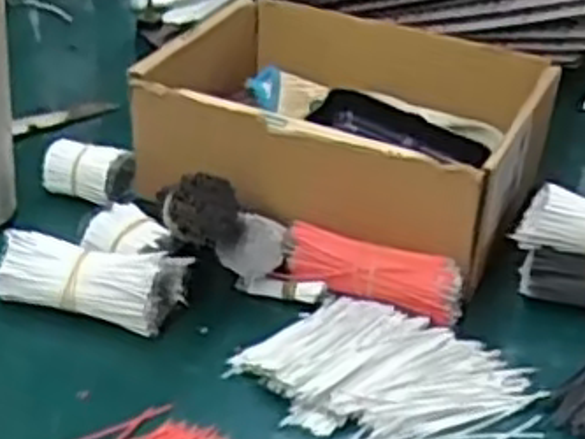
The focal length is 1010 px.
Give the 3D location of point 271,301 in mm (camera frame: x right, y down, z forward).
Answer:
(-12, 44, 544)

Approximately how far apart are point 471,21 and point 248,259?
0.35 meters

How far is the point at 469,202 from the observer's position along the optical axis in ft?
1.69

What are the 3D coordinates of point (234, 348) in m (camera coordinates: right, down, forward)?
(-0.029, 0.064, 0.503)

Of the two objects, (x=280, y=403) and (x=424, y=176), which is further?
(x=424, y=176)

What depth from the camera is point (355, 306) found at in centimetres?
53.2

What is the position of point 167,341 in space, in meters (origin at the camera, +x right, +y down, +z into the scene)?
(-0.063, 0.062, 0.511)

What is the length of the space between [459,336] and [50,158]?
27.0cm

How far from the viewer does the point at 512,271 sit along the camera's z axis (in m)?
0.56

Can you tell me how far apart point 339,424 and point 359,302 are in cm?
8.8

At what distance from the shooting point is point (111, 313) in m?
0.51

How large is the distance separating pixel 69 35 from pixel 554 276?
1.935 ft

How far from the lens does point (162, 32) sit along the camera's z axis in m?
0.87

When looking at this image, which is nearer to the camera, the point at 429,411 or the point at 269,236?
the point at 429,411

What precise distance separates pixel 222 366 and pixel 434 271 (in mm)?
120

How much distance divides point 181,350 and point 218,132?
0.443 feet

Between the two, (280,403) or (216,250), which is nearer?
(280,403)

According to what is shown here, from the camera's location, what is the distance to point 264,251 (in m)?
0.54

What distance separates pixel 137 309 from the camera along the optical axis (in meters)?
0.50

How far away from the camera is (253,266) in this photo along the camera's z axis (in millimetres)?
538

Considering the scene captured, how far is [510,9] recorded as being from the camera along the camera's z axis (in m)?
0.79
